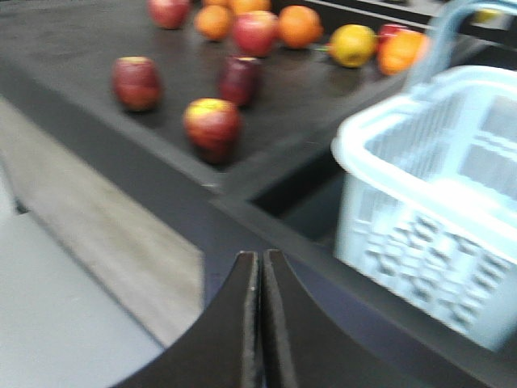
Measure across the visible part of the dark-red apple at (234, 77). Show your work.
True size: about 7.4 cm
Edges: (220, 73), (259, 86)
Size in pixels = sqrt((259 - 220)^2 + (86 - 73)^2) = 41 px
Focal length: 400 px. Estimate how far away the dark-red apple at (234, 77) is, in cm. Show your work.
Distance from the camera = focal length * true size / size in pixels = 400 * 7.4 / 41 = 72.2 cm
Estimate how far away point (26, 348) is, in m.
1.048
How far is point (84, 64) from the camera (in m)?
0.817
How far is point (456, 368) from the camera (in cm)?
27.6
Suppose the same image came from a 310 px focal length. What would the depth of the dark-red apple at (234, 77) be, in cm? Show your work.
Distance from the camera = focal length * true size / size in pixels = 310 * 7.4 / 41 = 56.0 cm
